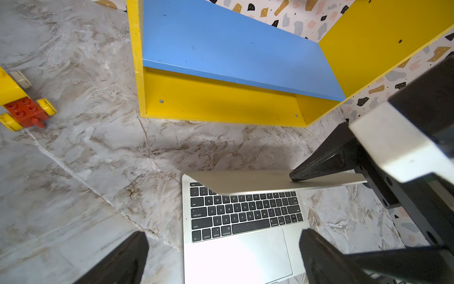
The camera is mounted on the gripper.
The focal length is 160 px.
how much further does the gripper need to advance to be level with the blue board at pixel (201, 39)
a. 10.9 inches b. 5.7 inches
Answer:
a. 10.9 inches
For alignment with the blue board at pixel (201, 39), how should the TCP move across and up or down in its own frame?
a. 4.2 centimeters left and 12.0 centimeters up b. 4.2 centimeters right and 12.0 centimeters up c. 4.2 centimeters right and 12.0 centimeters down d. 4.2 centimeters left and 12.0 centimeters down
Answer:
a. 4.2 centimeters left and 12.0 centimeters up
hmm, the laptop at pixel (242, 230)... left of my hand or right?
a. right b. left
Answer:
a. right
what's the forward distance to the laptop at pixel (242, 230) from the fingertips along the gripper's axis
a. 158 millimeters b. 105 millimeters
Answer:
a. 158 millimeters
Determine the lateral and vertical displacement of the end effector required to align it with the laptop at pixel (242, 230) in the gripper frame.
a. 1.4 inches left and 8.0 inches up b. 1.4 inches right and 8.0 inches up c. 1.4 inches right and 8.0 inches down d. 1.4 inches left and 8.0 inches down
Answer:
c. 1.4 inches right and 8.0 inches down
